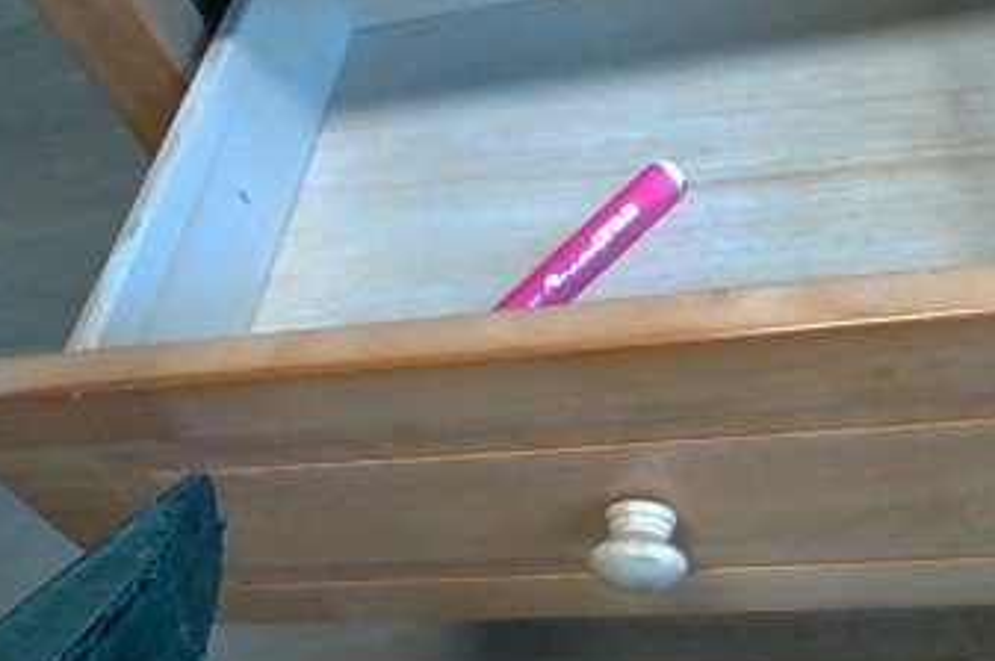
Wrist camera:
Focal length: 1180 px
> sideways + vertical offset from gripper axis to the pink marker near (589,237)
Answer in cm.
left: 0.7 / down: 13.8
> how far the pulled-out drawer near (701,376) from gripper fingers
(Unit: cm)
16.4
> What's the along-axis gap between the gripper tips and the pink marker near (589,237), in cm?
28.6
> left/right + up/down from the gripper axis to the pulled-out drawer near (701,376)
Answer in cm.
right: 1.8 / down: 8.8
